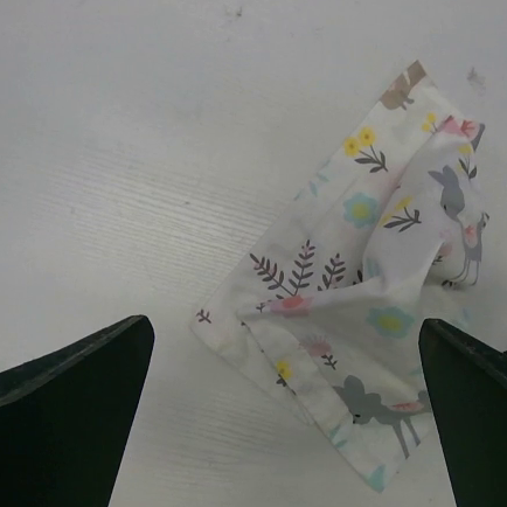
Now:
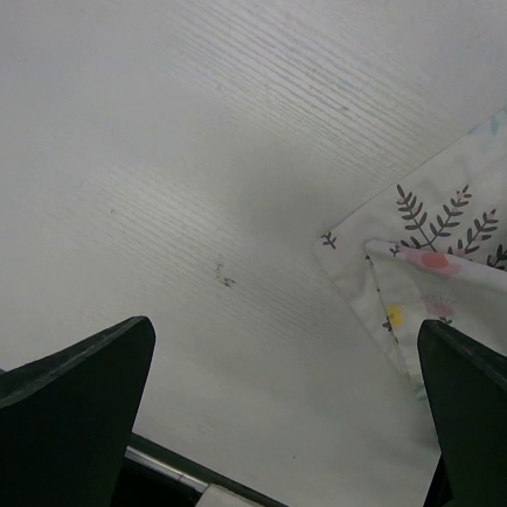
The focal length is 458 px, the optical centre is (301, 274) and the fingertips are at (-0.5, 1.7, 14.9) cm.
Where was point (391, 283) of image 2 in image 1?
[270, 339]
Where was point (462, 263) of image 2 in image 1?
[313, 295]
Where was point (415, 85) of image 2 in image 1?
[239, 173]
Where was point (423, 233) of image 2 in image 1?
[285, 289]
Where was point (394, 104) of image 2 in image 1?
[227, 191]
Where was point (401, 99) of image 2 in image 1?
[232, 186]
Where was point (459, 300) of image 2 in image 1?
[328, 332]
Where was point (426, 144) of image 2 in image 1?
[264, 215]
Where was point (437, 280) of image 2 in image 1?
[304, 320]
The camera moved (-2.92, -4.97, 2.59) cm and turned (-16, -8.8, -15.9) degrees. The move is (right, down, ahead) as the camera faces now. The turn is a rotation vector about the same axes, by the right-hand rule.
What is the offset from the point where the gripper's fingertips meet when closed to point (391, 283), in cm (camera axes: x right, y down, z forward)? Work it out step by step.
Same point in image 1: (270, 339)
Lens distortion: small
Without the rotation = (270, 339) rotated by (16, 8.8, 15.9) degrees = (341, 210)
Shift in y = 210 - 283 = -73 px
Pixels from centre = 210 - 274 = -64 px
Depth = (focal length · move down - pixels from centre · move ahead) / shift = (458 · (-4.97) - (-64) · 2.59) / (-73) = (-2276.26 - (-165.76)) / (-73) = -2110.5 / (-73) = 28.9 cm
Right of the camera = (x - centre x) · depth / focal length = (391 - 301) · 28.9 / 458 = 5.7 cm
Down from the camera = (y - centre y) · depth / focal length = (283 - 274) · 28.9 / 458 = 0.6 cm
From the fingertips = (right, down, depth) - fingertips = (5.7, 0.6, 28.9) - (-0.5, 1.7, 14.9) = (6.2, -1.1, 14.0) cm
Between the fingers? no
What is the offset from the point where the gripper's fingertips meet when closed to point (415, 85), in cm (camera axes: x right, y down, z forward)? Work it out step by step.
Same point in image 1: (239, 173)
Lens distortion: small
Without the rotation = (239, 173) rotated by (16, 8.8, 15.9) degrees = (359, 23)
Shift in y = 23 - 85 = -62 px
Pixels from centre = 23 - 274 = -251 px
Depth = (focal length · move down - pixels from centre · move ahead) / shift = (458 · (-4.97) - (-251) · 2.59) / (-62) = (-2276.26 - (-650.09)) / (-62) = -1626.17 / (-62) = 26.2 cm
Right of the camera = (x - centre x) · depth / focal length = (415 - 301) · 26.2 / 458 = 6.5 cm
Down from the camera = (y - centre y) · depth / focal length = (85 - 274) · 26.2 / 458 = -10.8 cm
From the fingertips = (right, down, depth) - fingertips = (6.5, -10.8, 26.2) - (-0.5, 1.7, 14.9) = (7.0, -12.5, 11.3) cm
Between the fingers? no
